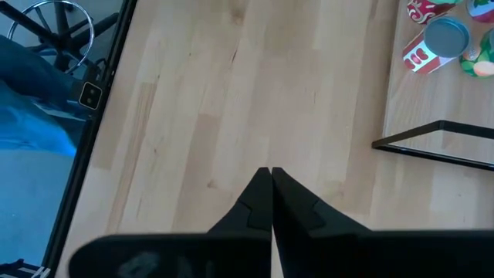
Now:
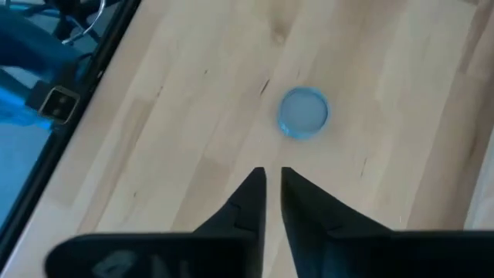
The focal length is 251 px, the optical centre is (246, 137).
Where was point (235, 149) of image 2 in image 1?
[221, 103]
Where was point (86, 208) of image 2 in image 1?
[121, 167]
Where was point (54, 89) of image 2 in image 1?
[86, 83]
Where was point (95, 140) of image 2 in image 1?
[118, 119]
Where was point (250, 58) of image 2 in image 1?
[220, 38]
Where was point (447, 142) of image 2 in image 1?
[370, 68]
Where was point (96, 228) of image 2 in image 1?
[132, 180]
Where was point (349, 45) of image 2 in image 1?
[289, 15]
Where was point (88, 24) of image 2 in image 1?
[82, 54]
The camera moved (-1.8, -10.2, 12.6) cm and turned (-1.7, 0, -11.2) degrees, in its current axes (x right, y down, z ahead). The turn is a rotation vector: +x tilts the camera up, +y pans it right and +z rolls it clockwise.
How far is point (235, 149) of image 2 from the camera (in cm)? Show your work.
In image 1: (221, 103)
Lens distortion: small
With the camera's turn undone = (221, 103) rotated by (1.7, 0, 11.2) degrees = (229, 91)
Disparity in y = 91 - 149 = -58 px
Pixels from centre = 91 - 137 = -46 px
Depth = (focal length * move down - pixels from centre * move ahead) / disparity = (251 * (-10.2) - (-46) * 12.6) / (-58) = (-2560.2 - (-579.6)) / (-58) = -1980.6 / (-58) = 34.1 cm
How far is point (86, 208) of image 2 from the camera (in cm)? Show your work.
In image 1: (121, 167)
Lens distortion: small
With the camera's turn undone = (121, 167) rotated by (1.7, 0, 11.2) degrees = (118, 135)
Disparity in y = 135 - 208 = -73 px
Pixels from centre = 135 - 137 = -2 px
Depth = (focal length * move down - pixels from centre * move ahead) / disparity = (251 * (-10.2) - (-2) * 12.6) / (-73) = (-2560.2 - (-25.2)) / (-73) = -2535 / (-73) = 34.7 cm
